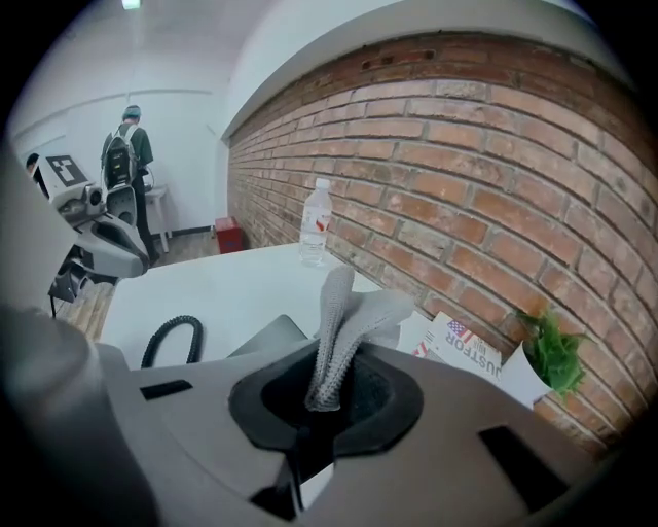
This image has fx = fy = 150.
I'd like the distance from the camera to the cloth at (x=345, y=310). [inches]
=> roughly 4.1 inches
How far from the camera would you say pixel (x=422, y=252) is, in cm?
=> roughly 31.3 centimeters
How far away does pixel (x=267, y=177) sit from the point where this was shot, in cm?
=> roughly 82.1 centimeters
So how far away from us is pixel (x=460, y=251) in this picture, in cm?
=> roughly 25.3 centimeters
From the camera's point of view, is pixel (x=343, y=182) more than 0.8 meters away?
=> no
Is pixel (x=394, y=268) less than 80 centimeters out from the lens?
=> yes
